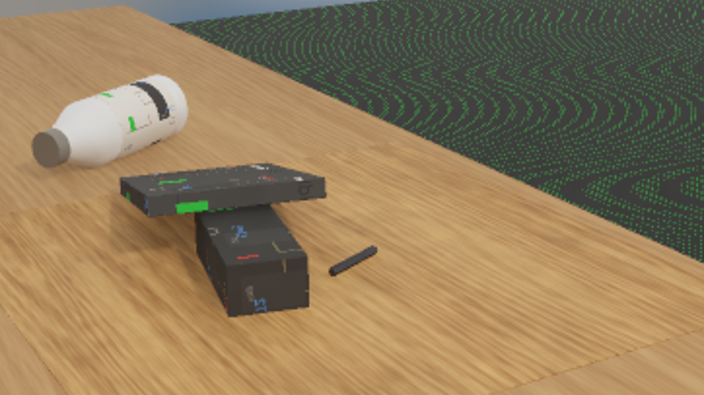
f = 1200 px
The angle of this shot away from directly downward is 71°.
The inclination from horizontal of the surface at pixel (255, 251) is 1°.
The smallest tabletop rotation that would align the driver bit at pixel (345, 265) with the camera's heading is 36°.
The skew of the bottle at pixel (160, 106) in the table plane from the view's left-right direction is 62°.
